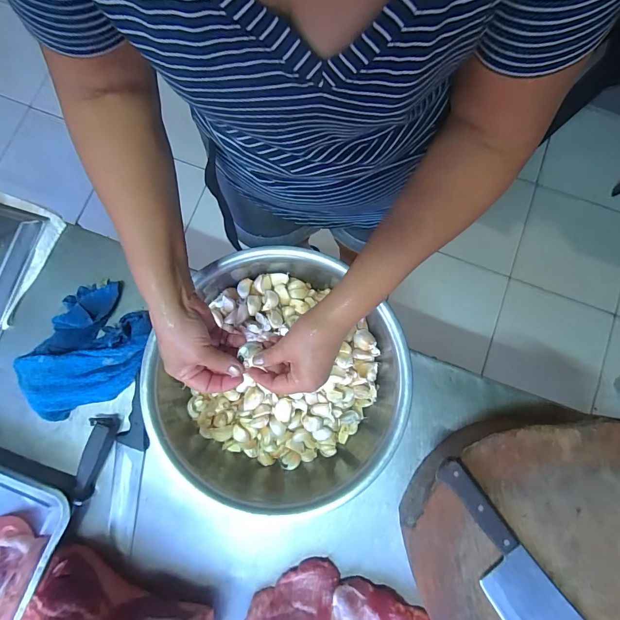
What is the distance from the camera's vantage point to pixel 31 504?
0.60 m

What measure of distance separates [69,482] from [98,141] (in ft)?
1.76

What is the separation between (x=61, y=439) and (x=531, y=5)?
0.78 m

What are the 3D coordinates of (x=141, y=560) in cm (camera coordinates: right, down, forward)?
(-27.3, 40.6, 59.0)

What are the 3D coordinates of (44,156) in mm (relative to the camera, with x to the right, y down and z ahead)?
(-1056, -611, 1452)

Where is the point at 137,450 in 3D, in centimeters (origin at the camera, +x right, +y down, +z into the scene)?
(-28.8, 23.5, 61.0)

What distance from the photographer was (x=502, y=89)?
0.27m

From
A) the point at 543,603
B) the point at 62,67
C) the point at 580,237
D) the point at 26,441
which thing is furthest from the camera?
the point at 580,237

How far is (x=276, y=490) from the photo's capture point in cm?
58.1

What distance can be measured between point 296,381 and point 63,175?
62.47 inches

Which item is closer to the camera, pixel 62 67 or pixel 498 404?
pixel 62 67

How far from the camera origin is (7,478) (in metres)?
0.59

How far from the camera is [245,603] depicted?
57.4cm

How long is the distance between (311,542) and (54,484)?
1.392ft

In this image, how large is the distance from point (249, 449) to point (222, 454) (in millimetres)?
46

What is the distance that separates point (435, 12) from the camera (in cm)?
19.5

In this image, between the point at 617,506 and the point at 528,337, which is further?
the point at 528,337

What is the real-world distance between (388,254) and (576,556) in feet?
1.68

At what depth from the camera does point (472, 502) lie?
0.50 m

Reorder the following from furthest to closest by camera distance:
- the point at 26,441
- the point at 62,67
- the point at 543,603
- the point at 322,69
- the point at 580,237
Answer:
the point at 580,237, the point at 26,441, the point at 543,603, the point at 62,67, the point at 322,69

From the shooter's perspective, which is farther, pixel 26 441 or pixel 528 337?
pixel 528 337

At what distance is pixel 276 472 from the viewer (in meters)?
0.59

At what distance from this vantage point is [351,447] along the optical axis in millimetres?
583
